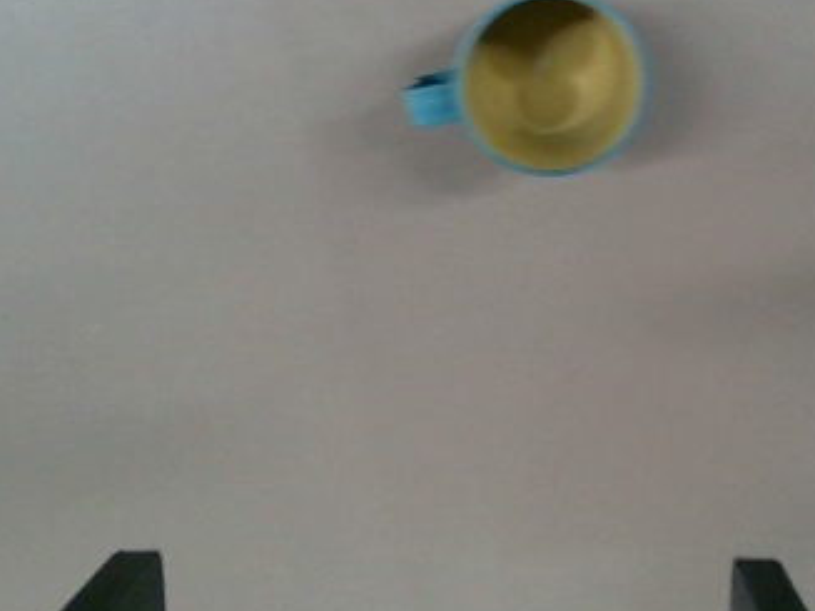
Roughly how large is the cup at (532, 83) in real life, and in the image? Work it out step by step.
True span ~ 9.5 cm
Opposite edges: (476, 25), (604, 158)
Span in the image = sqrt((604 - 476)**2 + (158 - 25)**2) = 185 px
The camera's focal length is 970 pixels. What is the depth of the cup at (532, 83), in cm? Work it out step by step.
Distance = focal length * true span / span in the image = 970 * 9.5 / 185 = 49.8 cm
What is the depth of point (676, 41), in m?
0.508
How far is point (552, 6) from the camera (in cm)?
49.4
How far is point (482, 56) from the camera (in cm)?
49.8
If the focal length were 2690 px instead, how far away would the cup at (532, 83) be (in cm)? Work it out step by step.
Distance = focal length * true span / span in the image = 2690 * 9.5 / 185 = 138.1 cm
